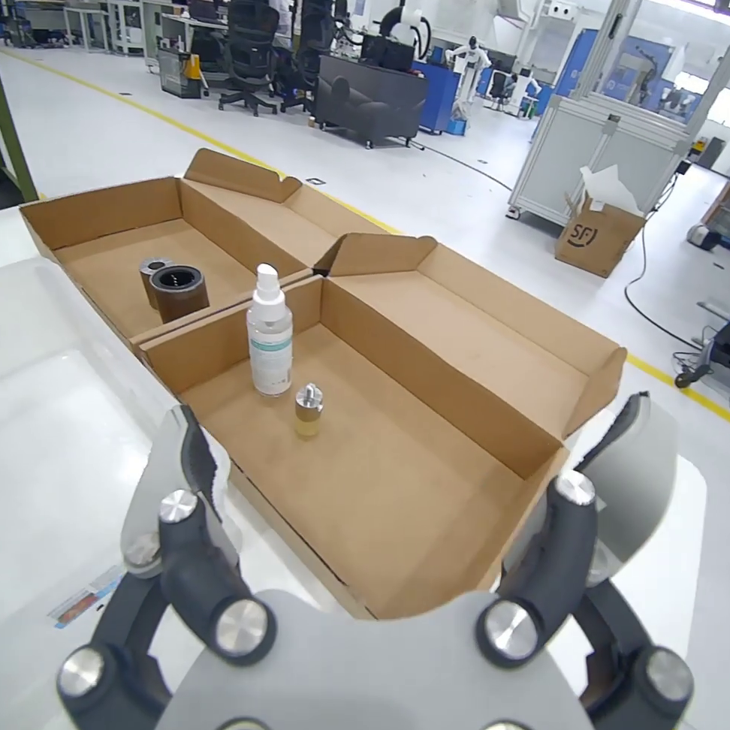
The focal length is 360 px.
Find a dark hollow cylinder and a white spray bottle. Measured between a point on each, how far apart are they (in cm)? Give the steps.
Dark hollow cylinder: pixel (179, 295), depth ~ 35.7 cm
White spray bottle: pixel (269, 339), depth ~ 31.7 cm
Difference in the image plane ~ 11.7 cm
Depth difference = 35.7 - 31.7 = 4.0 cm
Distance = sqrt(difference in the image plane**2 + depth difference**2) = sqrt(11.7**2 + 4.0**2) = 12.4 cm
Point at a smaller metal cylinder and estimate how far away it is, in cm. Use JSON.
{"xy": [150, 269], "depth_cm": 39.8}
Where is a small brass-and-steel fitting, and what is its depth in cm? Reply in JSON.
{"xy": [309, 415], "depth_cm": 32.9}
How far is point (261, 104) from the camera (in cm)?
338.5
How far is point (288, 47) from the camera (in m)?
3.403
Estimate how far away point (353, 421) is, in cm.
37.2
